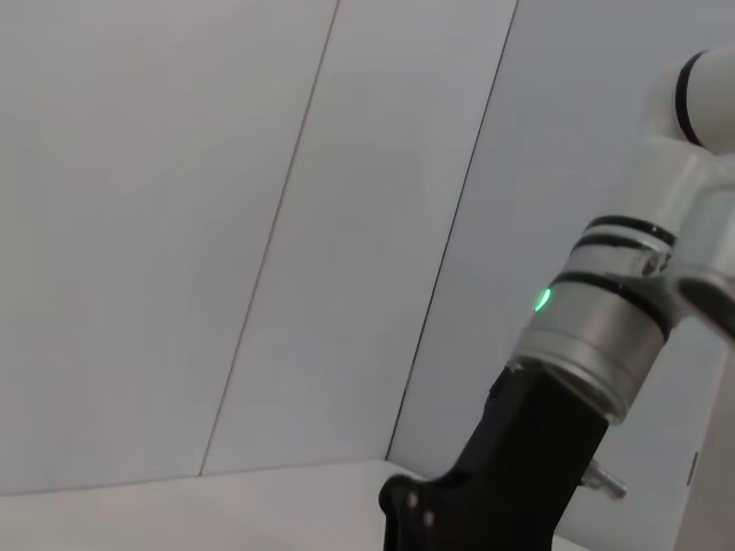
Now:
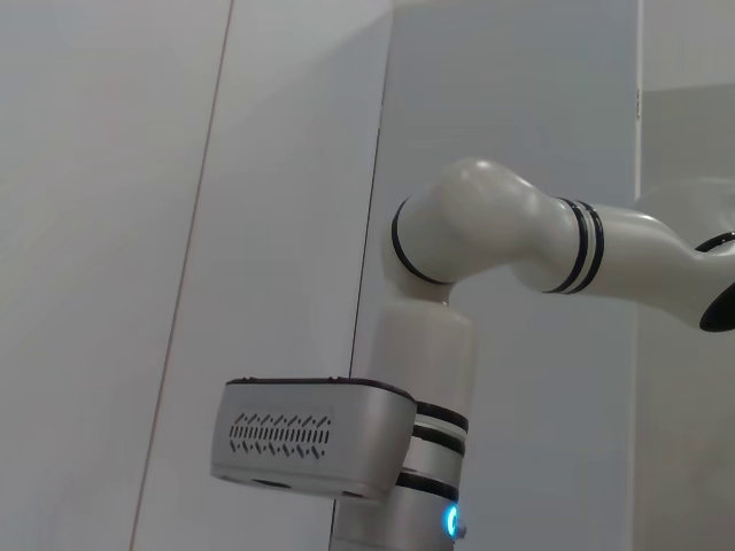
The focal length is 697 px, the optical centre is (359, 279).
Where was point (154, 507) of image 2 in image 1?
[264, 303]
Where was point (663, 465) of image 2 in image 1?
out of view
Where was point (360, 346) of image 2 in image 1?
[468, 192]
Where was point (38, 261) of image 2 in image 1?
[186, 48]
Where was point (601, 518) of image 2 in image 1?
[682, 392]
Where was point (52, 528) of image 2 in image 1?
[178, 301]
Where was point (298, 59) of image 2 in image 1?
out of view
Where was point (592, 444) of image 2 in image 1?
[690, 322]
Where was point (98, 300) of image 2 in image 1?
[235, 98]
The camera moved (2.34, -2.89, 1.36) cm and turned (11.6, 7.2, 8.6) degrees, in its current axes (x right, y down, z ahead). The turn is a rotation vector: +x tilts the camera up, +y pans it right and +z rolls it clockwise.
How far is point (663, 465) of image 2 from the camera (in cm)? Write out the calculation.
Same point in image 1: out of view, so can't triangulate
Estimated depth ≈ 187.2 cm
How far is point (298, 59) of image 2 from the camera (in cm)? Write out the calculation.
Same point in image 1: out of view, so can't triangulate
Estimated depth ≈ 90.6 cm
